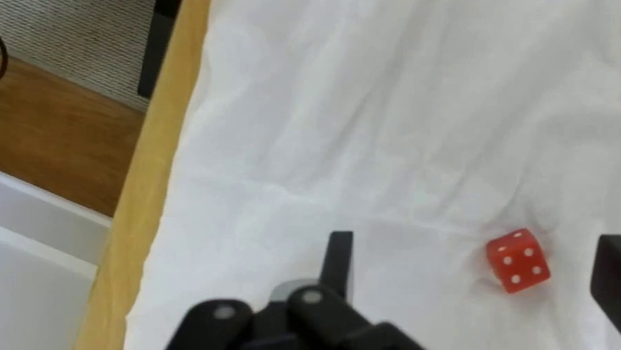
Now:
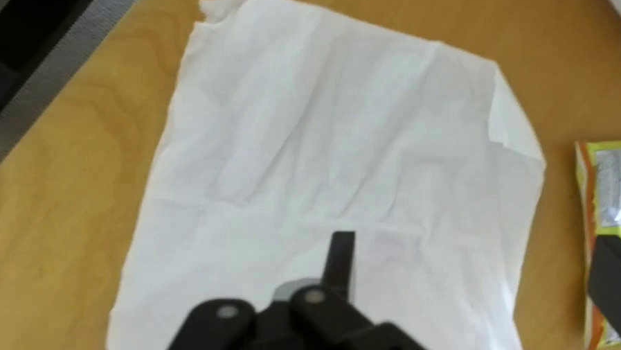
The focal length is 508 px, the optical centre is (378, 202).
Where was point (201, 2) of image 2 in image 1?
out of view
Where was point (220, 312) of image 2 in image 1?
on the gripper
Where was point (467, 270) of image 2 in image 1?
out of view
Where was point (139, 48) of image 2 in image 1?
out of view
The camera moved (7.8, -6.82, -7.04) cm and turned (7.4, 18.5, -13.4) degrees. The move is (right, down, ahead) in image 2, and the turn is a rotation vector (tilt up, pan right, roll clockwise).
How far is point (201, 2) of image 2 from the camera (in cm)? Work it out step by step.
Same point in image 1: out of view, so can't triangulate
Estimated depth ≈ 23.5 cm
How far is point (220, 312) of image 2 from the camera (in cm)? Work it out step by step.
Same point in image 1: it moves with the camera, so can't triangulate
Estimated depth ≈ 10.8 cm
